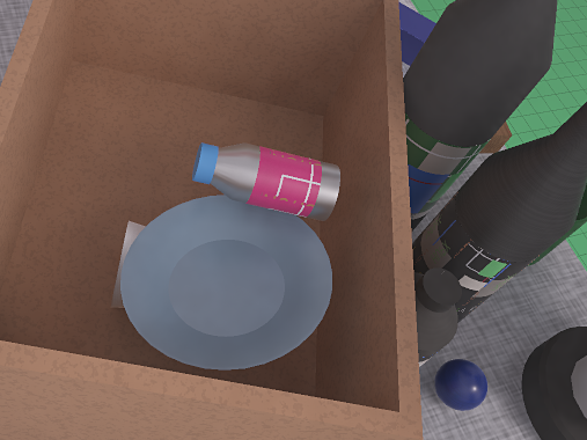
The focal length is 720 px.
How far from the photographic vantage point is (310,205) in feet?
1.81

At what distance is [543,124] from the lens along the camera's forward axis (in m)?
1.81

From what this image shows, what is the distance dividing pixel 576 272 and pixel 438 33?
342 millimetres

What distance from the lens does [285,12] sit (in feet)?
2.17

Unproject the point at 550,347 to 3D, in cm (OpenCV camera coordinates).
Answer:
(22.4, 11.2, 66.9)

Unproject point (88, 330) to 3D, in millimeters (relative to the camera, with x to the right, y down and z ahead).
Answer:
(-168, 91, 581)

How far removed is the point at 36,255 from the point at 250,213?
190 millimetres

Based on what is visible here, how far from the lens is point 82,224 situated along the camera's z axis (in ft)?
2.06

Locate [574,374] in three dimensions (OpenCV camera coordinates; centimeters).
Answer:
(23.9, 13.2, 65.4)

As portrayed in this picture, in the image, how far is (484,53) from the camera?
1.720 ft

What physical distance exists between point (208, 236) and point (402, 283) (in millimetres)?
164

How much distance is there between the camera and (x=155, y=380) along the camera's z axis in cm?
40.7

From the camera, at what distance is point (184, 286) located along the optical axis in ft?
1.79

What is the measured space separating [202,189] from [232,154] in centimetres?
15.5

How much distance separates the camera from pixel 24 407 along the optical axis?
1.456 feet

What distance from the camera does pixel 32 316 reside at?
57.3cm
